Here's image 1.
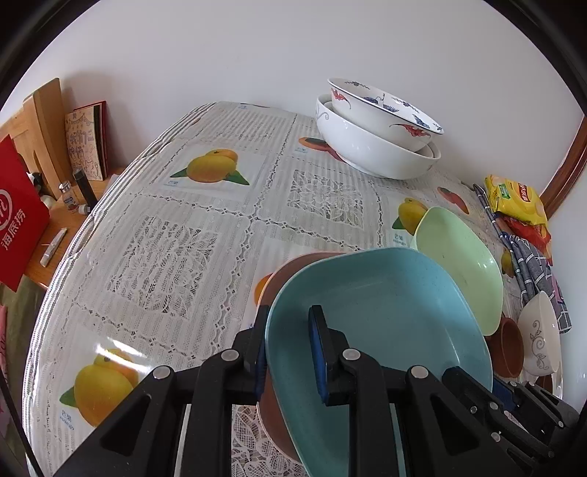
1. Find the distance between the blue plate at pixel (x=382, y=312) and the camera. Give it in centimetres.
Estimated at 13.8cm.
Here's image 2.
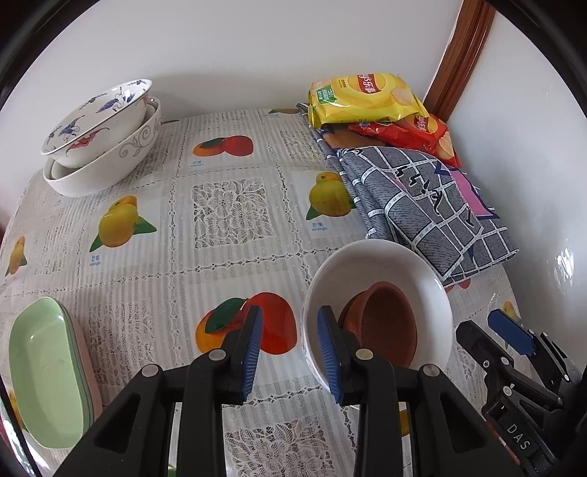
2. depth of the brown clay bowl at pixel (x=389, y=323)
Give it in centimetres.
14.7cm.
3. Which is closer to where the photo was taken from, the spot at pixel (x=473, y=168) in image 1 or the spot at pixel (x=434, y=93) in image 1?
The spot at pixel (x=434, y=93) in image 1 sits closer.
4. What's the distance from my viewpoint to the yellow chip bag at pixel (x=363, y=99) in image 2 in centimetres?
26.2cm or so.
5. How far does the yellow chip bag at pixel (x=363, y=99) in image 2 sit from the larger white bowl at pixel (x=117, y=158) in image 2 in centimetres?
Roughly 33.3cm in a straight line.
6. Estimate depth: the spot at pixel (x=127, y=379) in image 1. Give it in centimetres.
That's 10.3cm.
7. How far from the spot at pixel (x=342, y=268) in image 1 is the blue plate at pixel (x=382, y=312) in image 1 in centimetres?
Roughly 4.1cm.
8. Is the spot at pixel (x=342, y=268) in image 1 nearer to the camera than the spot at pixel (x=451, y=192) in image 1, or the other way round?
The closer one is the spot at pixel (x=342, y=268) in image 1.
